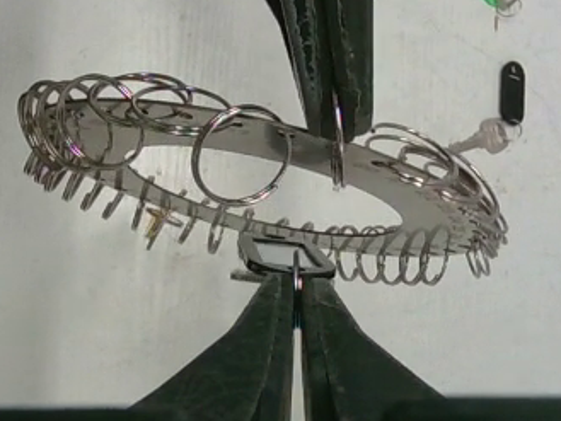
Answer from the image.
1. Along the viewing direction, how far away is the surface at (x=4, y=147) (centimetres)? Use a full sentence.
In this image, the depth of the surface at (x=4, y=147) is roughly 37.3 cm.
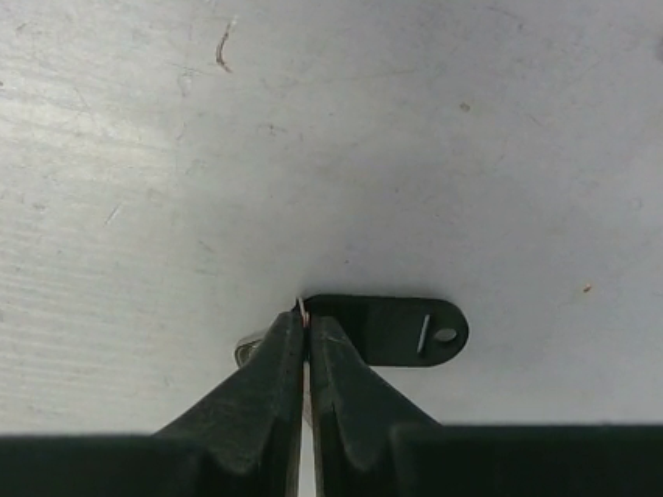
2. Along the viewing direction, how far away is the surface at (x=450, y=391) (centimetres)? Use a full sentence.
In this image, the depth of the surface at (x=450, y=391) is roughly 17.8 cm.
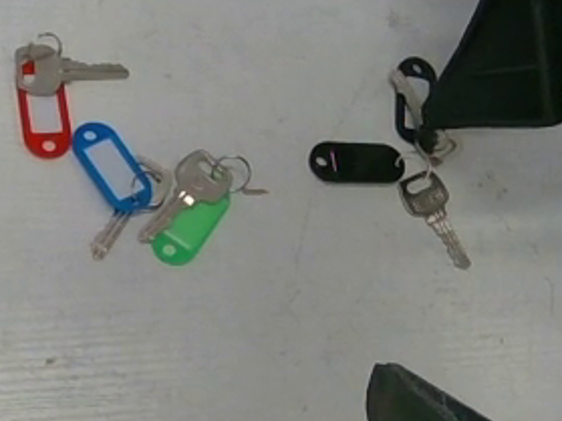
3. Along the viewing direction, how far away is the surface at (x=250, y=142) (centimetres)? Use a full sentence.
In this image, the depth of the surface at (x=250, y=142) is roughly 38.6 cm.
